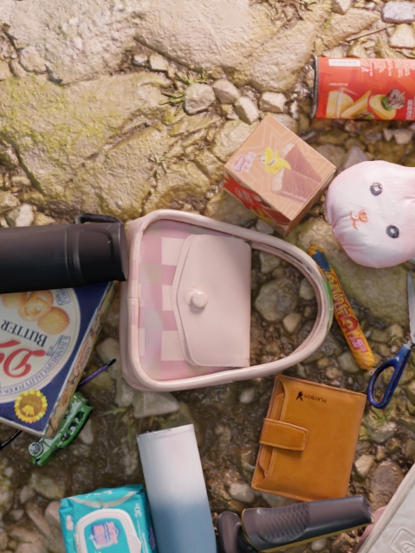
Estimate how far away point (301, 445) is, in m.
0.86
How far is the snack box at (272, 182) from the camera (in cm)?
87.7
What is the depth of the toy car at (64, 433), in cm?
86.7
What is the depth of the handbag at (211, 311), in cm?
87.3
